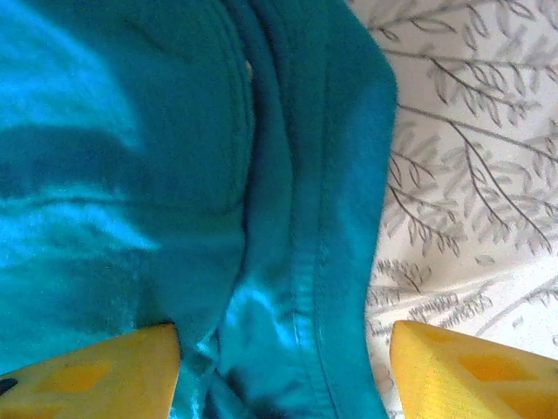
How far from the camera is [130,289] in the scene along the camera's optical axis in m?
0.078

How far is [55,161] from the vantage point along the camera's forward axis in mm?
65

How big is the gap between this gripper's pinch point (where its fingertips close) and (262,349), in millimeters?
10

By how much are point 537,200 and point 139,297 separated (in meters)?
0.103

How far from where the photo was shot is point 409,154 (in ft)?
0.256

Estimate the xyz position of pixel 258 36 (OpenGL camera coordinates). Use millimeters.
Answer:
(-4, 32, -64)

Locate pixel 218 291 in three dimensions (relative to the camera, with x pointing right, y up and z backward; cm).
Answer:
(-1.6, -2.0, -8.4)

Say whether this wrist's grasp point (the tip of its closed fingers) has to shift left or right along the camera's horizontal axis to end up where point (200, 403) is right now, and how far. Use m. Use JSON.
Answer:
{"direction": "left", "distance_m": 0.026}

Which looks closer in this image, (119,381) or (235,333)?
(119,381)

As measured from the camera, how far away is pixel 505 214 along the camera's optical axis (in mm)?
89

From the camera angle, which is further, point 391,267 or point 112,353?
point 391,267

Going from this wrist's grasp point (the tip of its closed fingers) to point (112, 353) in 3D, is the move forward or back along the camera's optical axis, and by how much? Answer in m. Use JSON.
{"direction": "back", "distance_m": 0.020}

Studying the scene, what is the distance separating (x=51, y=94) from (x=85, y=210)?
2.2 cm

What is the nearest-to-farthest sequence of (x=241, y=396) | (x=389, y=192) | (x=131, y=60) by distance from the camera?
(x=131, y=60)
(x=389, y=192)
(x=241, y=396)

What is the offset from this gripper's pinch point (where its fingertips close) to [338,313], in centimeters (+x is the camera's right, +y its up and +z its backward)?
(1.5, 0.6, -0.3)

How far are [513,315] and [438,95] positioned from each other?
81 mm

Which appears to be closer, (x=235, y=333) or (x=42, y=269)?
(x=42, y=269)

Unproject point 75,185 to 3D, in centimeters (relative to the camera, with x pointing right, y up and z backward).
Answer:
(-4.0, 0.5, -6.6)

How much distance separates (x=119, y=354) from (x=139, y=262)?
0.79 inches

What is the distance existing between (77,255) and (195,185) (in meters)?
0.031

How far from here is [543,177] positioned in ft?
0.278

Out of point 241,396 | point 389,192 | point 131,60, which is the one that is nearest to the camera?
point 131,60

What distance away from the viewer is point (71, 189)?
66 mm

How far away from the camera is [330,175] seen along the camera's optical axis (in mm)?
78

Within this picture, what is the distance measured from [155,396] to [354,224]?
0.202 feet

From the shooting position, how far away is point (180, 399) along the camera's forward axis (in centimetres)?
9.9

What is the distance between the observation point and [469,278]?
0.327ft
